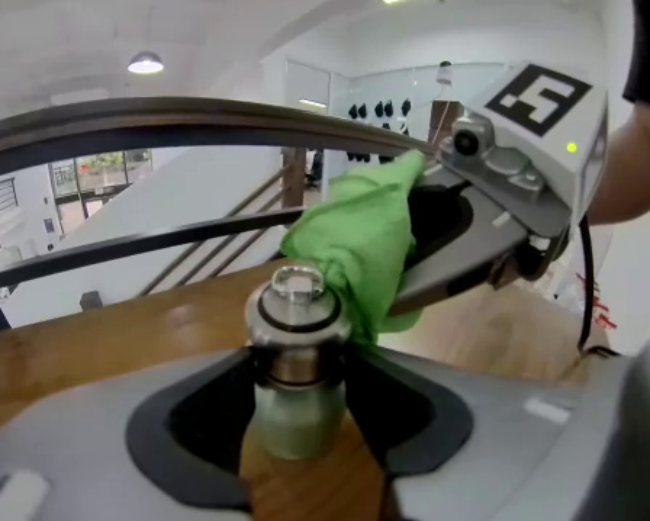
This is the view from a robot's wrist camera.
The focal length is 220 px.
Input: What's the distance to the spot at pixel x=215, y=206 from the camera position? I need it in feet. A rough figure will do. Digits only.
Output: 6
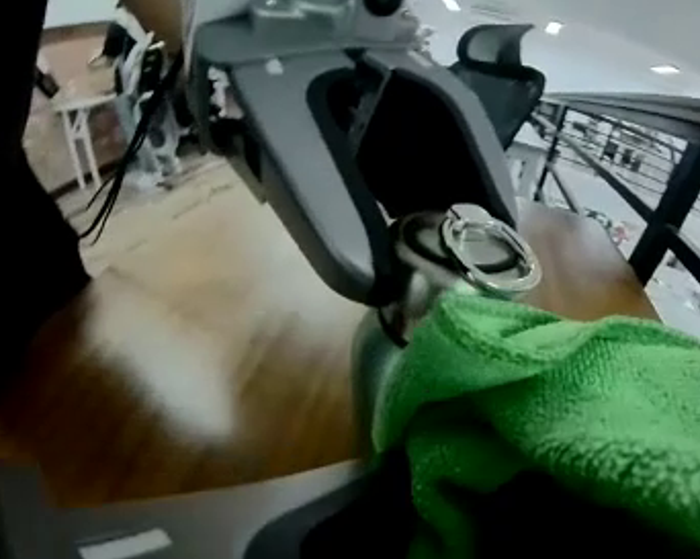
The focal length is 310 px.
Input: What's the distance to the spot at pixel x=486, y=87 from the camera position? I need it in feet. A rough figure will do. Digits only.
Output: 3
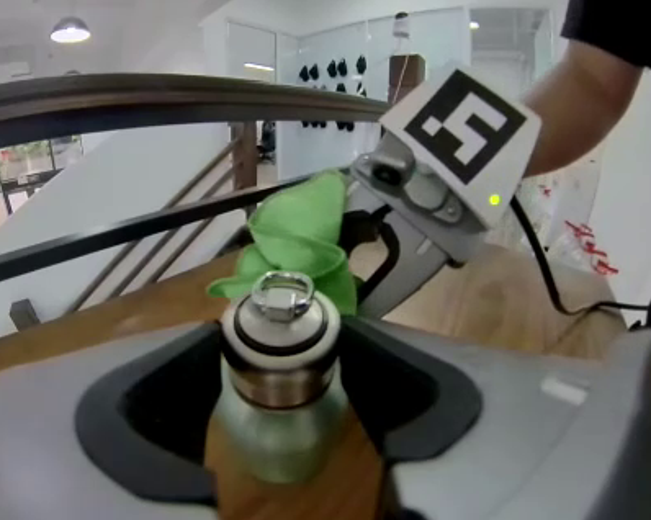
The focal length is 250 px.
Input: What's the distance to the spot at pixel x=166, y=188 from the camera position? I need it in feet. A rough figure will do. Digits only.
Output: 5
